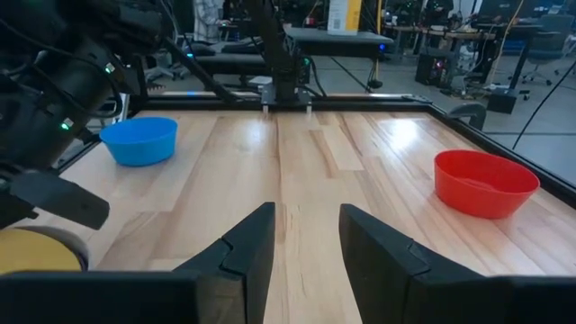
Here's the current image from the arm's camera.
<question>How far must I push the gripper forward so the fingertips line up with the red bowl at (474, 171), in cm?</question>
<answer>30.0cm along the approach axis.</answer>
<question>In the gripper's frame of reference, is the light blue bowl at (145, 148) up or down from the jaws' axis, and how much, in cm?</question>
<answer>It's 8.1cm down in the gripper's frame.</answer>
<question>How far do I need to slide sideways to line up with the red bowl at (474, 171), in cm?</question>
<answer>Something like 26.8cm to the right.</answer>
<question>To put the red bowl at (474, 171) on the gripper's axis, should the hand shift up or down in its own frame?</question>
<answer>Move the gripper down.</answer>
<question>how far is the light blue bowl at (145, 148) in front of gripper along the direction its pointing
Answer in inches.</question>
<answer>Estimated 13.2in.</answer>
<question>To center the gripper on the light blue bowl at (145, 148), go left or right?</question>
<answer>I'm going with left.</answer>
